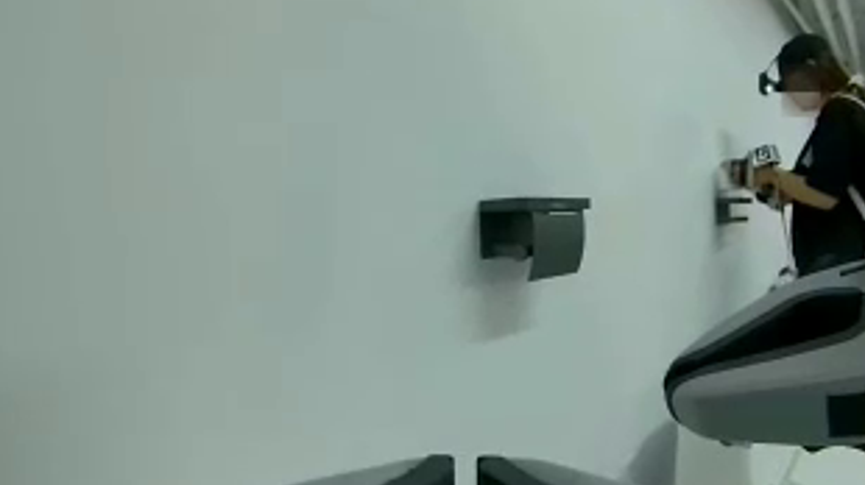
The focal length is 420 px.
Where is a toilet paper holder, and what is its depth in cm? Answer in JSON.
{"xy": [534, 229], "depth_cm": 63.2}
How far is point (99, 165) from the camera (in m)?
0.37
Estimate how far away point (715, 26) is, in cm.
143.7
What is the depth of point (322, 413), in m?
0.55
